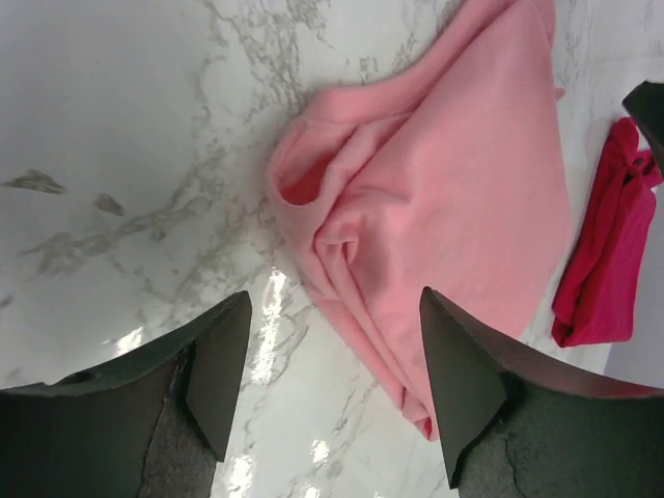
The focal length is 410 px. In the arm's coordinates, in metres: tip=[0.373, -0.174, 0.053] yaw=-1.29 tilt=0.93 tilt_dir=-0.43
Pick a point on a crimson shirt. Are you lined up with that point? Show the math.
Crimson shirt: pixel (607, 260)
Spot straight below the gripper: (271, 277)
Offset right in the picture: about 0.372 m
Offset up in the picture: about -0.051 m, after correcting for the viewing angle (in raw pixels, the point is above the landing spot)
Picture right, in the arm's axes = (cos(yaw), sin(yaw)) = (cos(-1.29), sin(-1.29)) = (0.277, -0.961)
Picture up, in the arm's axes = (-sin(yaw), cos(yaw)) = (0.961, 0.277)
Move = offset right * picture right + offset up * picture up = 0.372 * (0.277, -0.961) + (-0.051) * (0.961, 0.277) = (0.054, -0.372) m
Target = tip + move = (0.373, -0.174) + (0.054, -0.372) = (0.427, -0.546) m
Distance to move = sqrt(0.054^2 + (-0.372)^2) = 0.376 m
Lined up (within 0.02 m)? 0.376 >= 0.02, so no
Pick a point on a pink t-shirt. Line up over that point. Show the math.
Pink t-shirt: pixel (446, 198)
Spot straight below the gripper: (271, 277)
Offset right in the picture: about 0.095 m
Offset up in the picture: about 0.030 m
Picture right, in the arm's axes = (cos(yaw), sin(yaw)) = (cos(-1.29), sin(-1.29)) = (0.277, -0.961)
Picture up, in the arm's axes = (-sin(yaw), cos(yaw)) = (0.961, 0.277)
Move = offset right * picture right + offset up * picture up = 0.095 * (0.277, -0.961) + 0.030 * (0.961, 0.277) = (0.055, -0.083) m
Target = tip + move = (0.373, -0.174) + (0.055, -0.083) = (0.428, -0.257) m
Distance to move = sqrt(0.055^2 + (-0.083)^2) = 0.100 m
Already lined up (within 0.02 m)? 0.100 >= 0.02, so no
